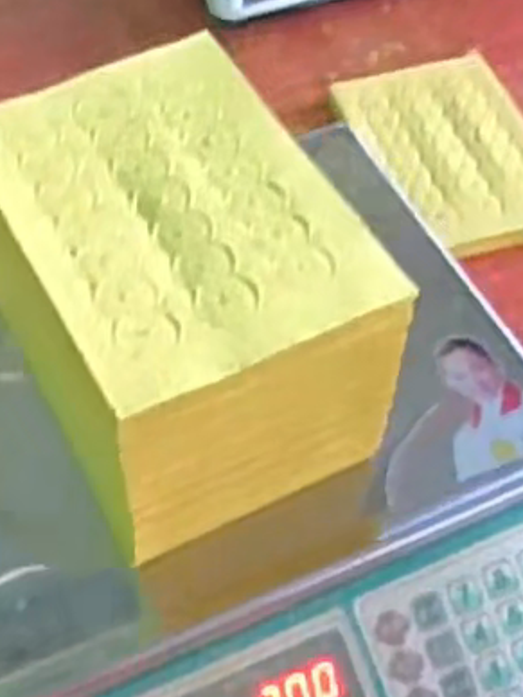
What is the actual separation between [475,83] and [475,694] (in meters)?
0.428

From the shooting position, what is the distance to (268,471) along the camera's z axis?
420 mm

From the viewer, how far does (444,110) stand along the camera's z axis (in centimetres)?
70.2

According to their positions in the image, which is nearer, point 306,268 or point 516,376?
point 306,268

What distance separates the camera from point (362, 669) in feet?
1.456

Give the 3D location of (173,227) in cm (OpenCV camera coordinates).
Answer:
(-3.3, -4.5, 38.3)

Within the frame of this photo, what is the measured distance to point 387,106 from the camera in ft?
2.310

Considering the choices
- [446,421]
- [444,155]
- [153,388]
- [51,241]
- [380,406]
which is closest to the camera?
[153,388]

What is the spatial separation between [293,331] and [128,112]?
12.5cm

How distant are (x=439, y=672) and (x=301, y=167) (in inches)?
8.80

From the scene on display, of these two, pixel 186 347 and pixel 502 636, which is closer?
pixel 186 347

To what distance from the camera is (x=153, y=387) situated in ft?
1.121

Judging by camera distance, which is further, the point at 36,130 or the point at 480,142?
the point at 480,142

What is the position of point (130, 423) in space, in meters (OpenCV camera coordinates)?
(-0.043, 0.025, 0.336)

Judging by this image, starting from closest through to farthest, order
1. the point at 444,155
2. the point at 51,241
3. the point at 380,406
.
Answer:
the point at 51,241 → the point at 380,406 → the point at 444,155

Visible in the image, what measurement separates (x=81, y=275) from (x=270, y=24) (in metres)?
0.456

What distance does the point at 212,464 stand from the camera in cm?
39.1

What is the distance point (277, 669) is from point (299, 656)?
1.1 centimetres

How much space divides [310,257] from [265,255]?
0.016 meters

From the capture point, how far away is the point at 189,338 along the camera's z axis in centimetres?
35.5

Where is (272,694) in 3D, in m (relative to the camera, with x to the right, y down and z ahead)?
(0.004, 0.145, 0.436)

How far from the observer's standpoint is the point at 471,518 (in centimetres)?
45.2

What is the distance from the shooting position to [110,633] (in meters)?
0.417
